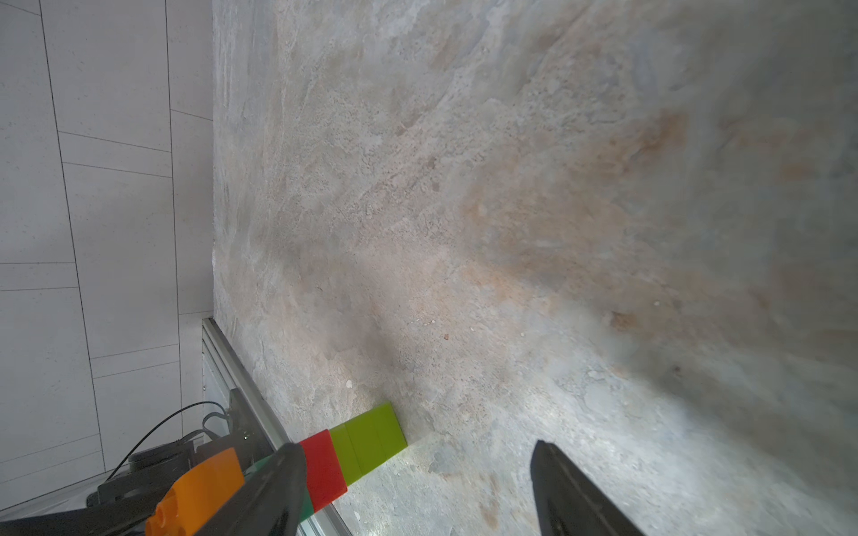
Check whether the lime-green stem at [372, 438] lies right of the TCP. True or false?
False

What's the camera depth reading for the lime-green stem at [372, 438]?
About 20.2cm from the camera.

